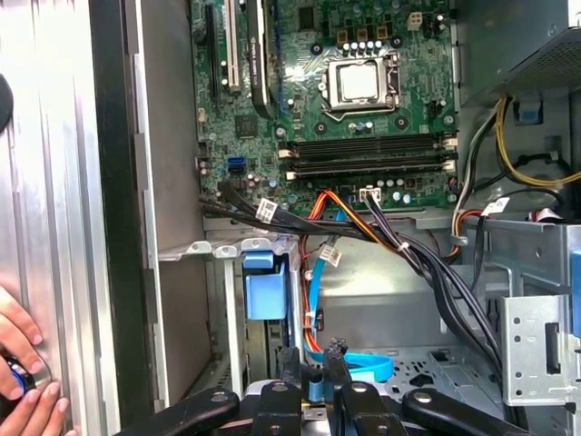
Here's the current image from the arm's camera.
Query: i need the depth for the spot at pixel (x=378, y=254)
I need it in centimeters. Tell me briefly.
Result: Maybe 36.5 cm.
Query: Camera-to-spot at pixel (x=398, y=45) range, in centimeters? Tell me briefly.
Result: It's about 33.7 cm away.
Query: I need to know: is the spot at pixel (x=86, y=151) nearer the camera than the spot at pixel (x=550, y=369) is?
Result: no
